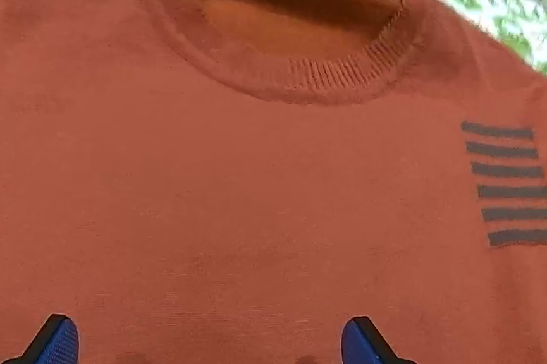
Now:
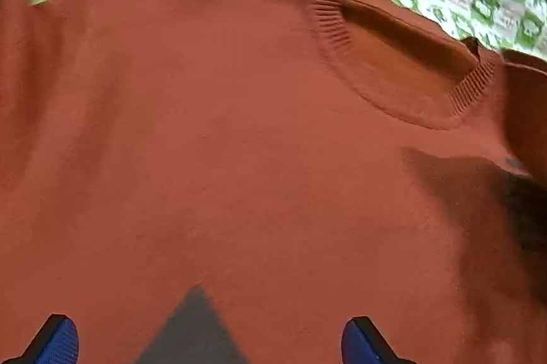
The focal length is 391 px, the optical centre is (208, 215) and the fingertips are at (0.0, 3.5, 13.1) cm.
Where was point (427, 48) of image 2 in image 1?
[319, 2]
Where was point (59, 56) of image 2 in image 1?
out of view
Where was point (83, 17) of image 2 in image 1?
out of view
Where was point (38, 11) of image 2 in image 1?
out of view
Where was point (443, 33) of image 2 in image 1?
out of view
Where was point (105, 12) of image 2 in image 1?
out of view
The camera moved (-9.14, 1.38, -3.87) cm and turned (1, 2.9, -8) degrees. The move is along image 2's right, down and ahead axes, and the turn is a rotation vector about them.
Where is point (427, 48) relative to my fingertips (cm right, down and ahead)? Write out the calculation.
Match in image 1: (319, 2)
Lens distortion: too large to triangulate
Depth by eye: about 23.5 cm
Right of the camera: about 16.0 cm
Down from the camera: about -12.2 cm
Offset = (right, down, depth) - fingertips = (16.0, -12.2, 23.5) - (0.0, 3.5, 13.1) = (16.0, -15.7, 10.4) cm
Between the fingers? no
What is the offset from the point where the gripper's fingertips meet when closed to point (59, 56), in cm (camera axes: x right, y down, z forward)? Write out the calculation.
Match in image 1: out of view, so can't triangulate
Depth by eye: about 17.5 cm
Right of the camera: about -7.5 cm
Down from the camera: about -8.0 cm
Offset = (right, down, depth) - fingertips = (-7.5, -8.0, 17.5) - (0.0, 3.5, 13.1) = (-7.5, -11.5, 4.4) cm
Between the fingers? no
